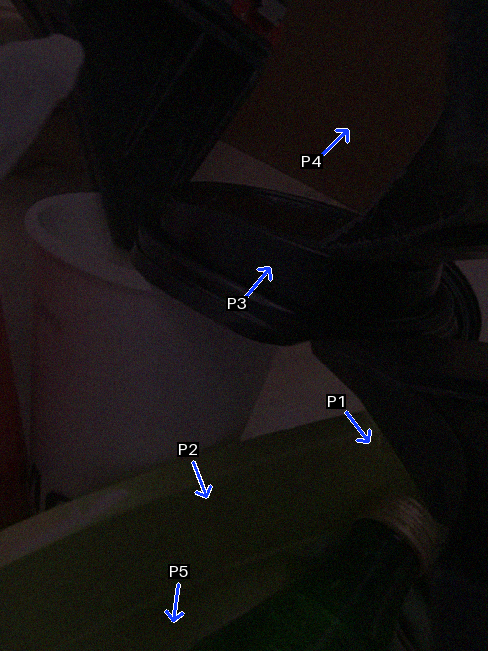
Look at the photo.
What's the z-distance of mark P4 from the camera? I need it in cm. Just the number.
33.2

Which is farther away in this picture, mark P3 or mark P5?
mark P5

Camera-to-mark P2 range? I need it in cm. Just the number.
16.5

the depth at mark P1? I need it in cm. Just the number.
18.5

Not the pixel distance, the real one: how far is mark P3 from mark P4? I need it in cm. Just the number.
24.0

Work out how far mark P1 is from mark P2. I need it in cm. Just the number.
5.5

